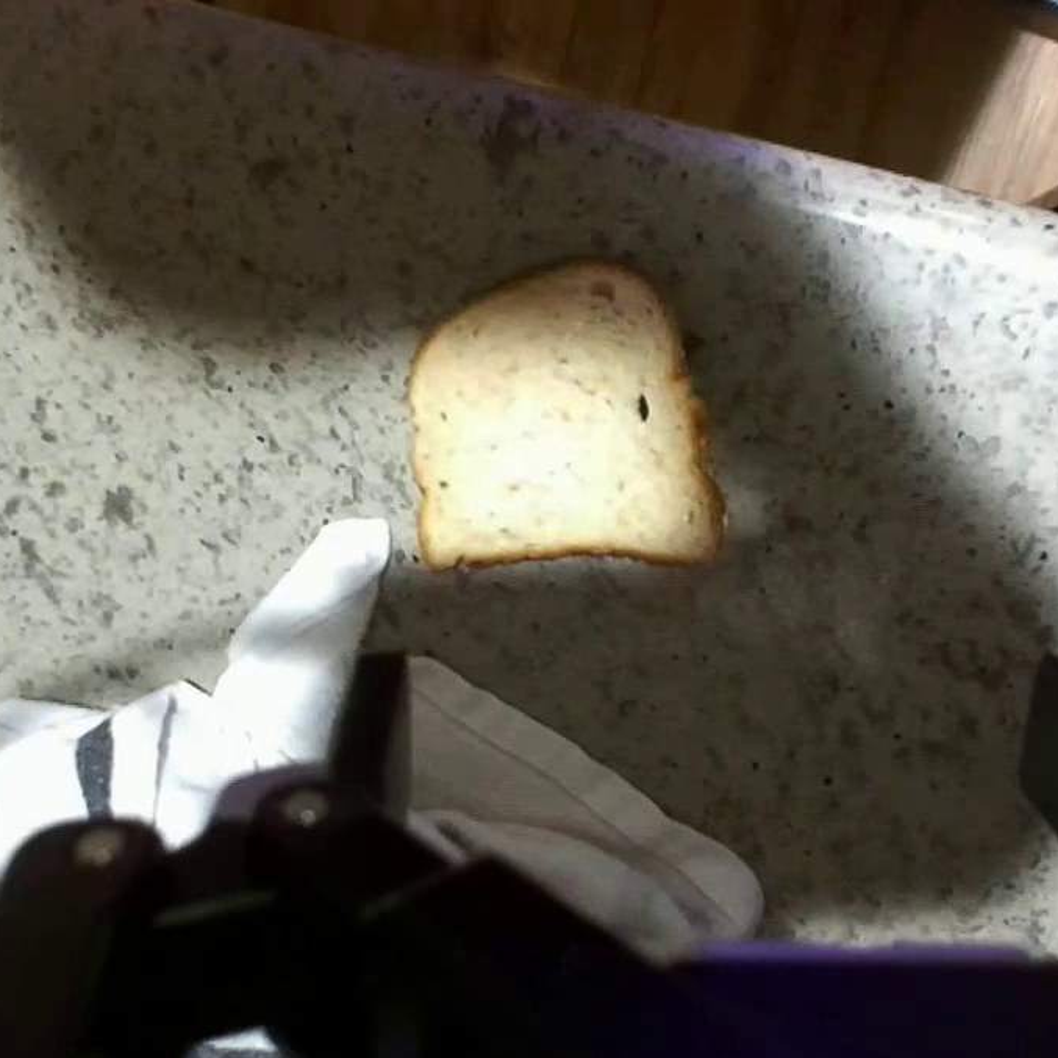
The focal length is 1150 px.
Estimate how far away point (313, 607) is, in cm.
38.0
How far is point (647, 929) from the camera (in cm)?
35.5
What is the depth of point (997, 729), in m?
0.337
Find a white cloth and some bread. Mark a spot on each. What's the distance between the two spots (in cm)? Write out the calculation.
White cloth: pixel (49, 763), depth ≈ 38.9 cm
Bread: pixel (549, 393), depth ≈ 34.0 cm
Offset in the image plane ≈ 20.5 cm
Depth offset = 38.9 − 34.0 = 4.9 cm
Straight-line distance = √(offset in the image plane² + depth offset²) = √(20.5² + 4.9²) = 21.1 cm
